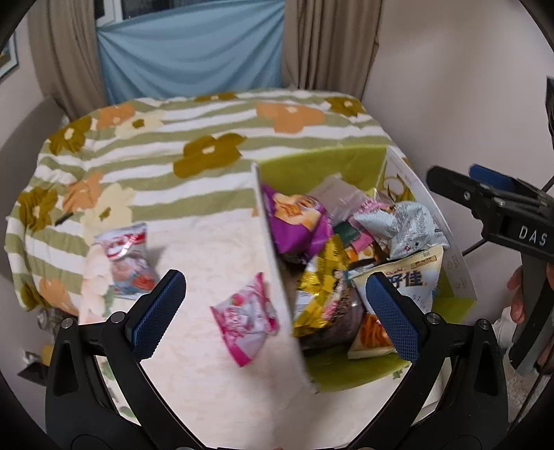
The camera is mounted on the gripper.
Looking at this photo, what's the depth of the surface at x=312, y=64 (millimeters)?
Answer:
Depth: 1066 mm.
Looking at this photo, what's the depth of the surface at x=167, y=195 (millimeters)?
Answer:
Depth: 644 mm.
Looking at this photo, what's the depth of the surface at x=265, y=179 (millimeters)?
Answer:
Depth: 318 mm.
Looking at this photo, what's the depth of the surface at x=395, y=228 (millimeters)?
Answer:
Depth: 245 mm.
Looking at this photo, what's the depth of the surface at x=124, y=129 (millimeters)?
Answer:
Depth: 798 mm.
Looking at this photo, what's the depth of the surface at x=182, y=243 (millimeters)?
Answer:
Depth: 358 mm.
